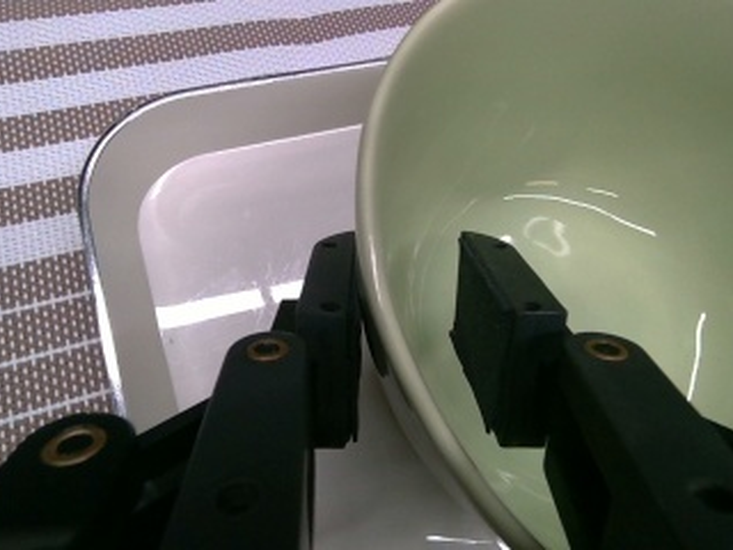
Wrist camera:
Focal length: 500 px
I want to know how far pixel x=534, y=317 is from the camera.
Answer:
Maybe 7.1 centimeters.
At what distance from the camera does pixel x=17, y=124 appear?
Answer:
Maybe 13.7 centimeters.
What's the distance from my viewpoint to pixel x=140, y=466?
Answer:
Its depth is about 5.9 centimeters.
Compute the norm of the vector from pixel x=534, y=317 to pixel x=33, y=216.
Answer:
Close to 12.5 centimeters.
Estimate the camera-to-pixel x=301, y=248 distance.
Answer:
Maybe 13.2 centimeters.
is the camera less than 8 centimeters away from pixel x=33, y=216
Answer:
No
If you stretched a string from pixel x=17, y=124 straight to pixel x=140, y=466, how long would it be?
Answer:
The distance is about 12.2 centimeters.
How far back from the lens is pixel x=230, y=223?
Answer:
Maybe 13.2 centimeters.
